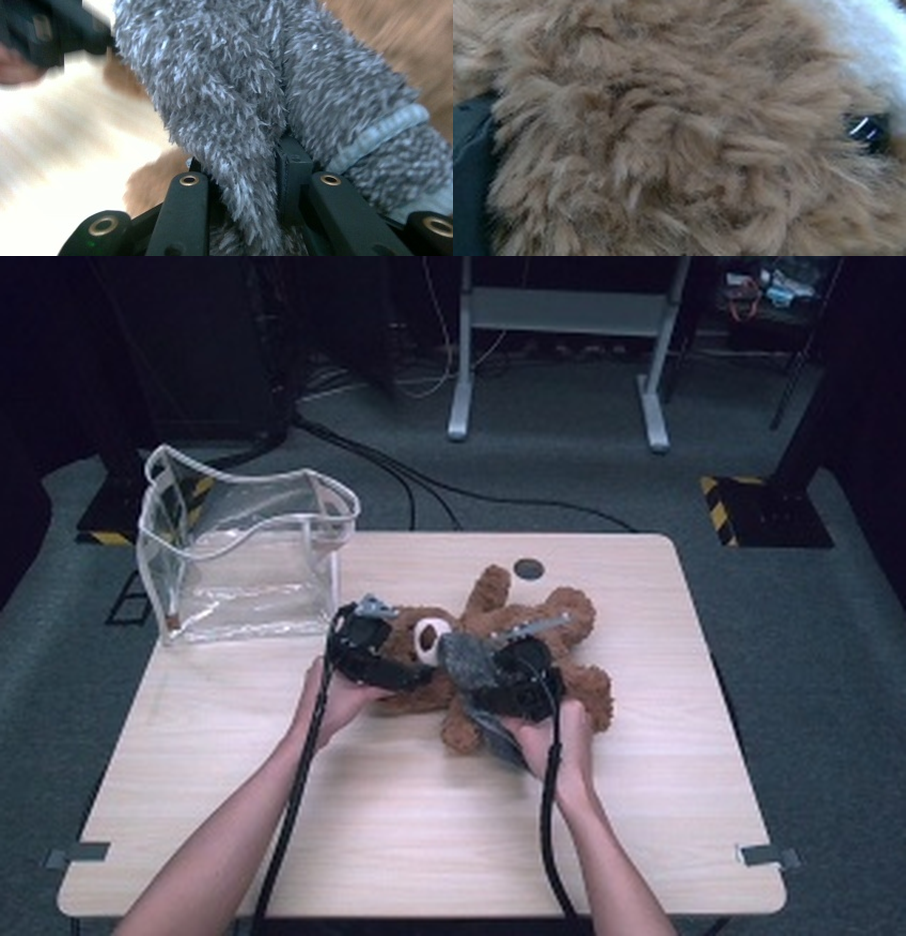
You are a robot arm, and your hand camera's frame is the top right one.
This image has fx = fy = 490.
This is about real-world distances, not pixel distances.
Prompt: Distance from point [488, 114] to point [852, 245]?
Response: 0.059 m

Prompt: Check whether the distance from the camera to point [735, 166] is below 0.031 m. Return a boolean.
Response: False

Prompt: depth from camera for point [852, 245]
Response: 0.073 m

